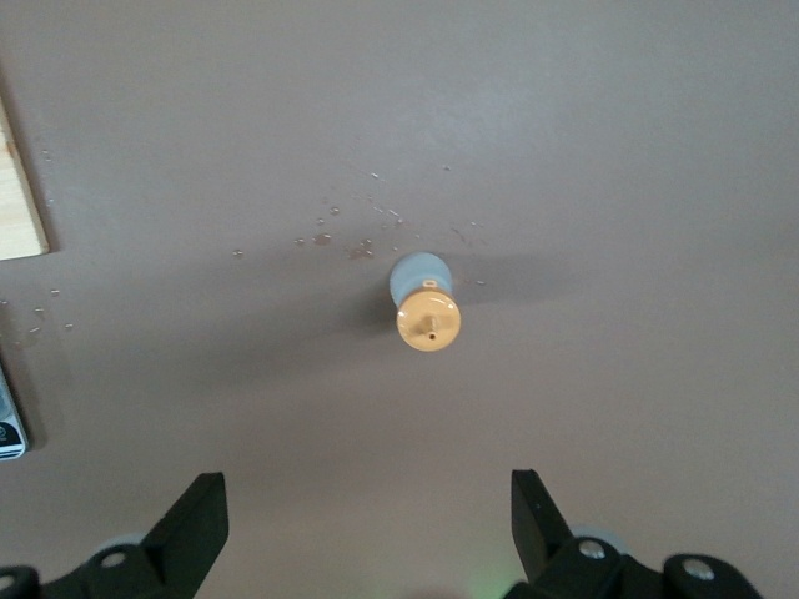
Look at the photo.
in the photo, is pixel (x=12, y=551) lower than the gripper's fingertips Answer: Yes.
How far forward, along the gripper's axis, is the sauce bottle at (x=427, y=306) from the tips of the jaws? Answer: 242 millimetres forward.
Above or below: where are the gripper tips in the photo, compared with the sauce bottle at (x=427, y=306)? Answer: In the photo, the gripper tips are below the sauce bottle at (x=427, y=306).
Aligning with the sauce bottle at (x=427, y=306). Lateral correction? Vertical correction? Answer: Shift it 34 millimetres to the right and 28 millimetres up.
